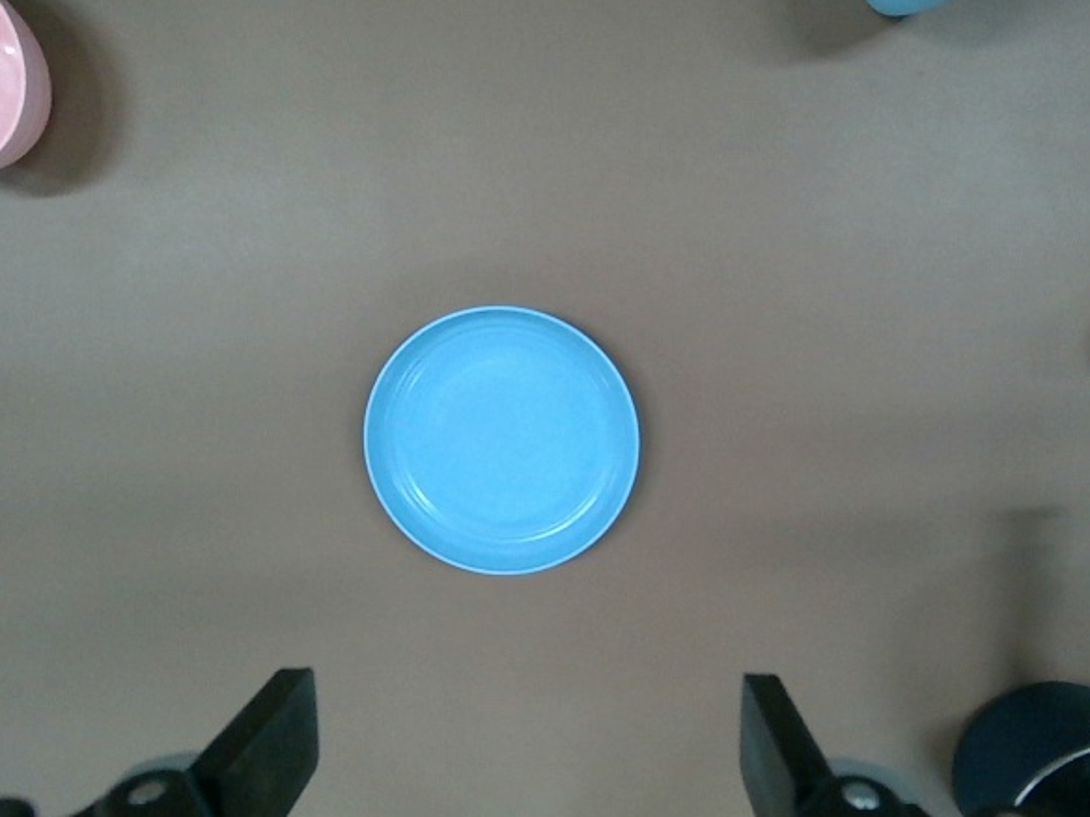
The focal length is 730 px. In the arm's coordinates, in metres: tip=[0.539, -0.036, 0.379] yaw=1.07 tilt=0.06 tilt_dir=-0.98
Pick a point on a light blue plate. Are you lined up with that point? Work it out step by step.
Light blue plate: at (504, 441)
Spot straight below the gripper: (577, 423)
Offset right in the image ≈ -0.055 m
Offset up in the image ≈ -0.013 m
Image right, in the arm's axes = (cos(yaw), sin(yaw)) = (cos(1.07), sin(1.07)) = (0.480, 0.877)
Image up, in the arm's axes = (-sin(yaw), cos(yaw)) = (-0.877, 0.480)
Move = offset right · image right + offset up · image up = -0.055 · (0.480, 0.877) + (-0.013) · (-0.877, 0.480) = (-0.015, -0.054) m
Target = tip + move = (0.539, -0.036) + (-0.015, -0.054) = (0.524, -0.090) m
Distance to move = √((-0.015)² + (-0.054)²) = 0.056 m
Lined up (within 0.02 m)? 0.056 ≥ 0.02, so no
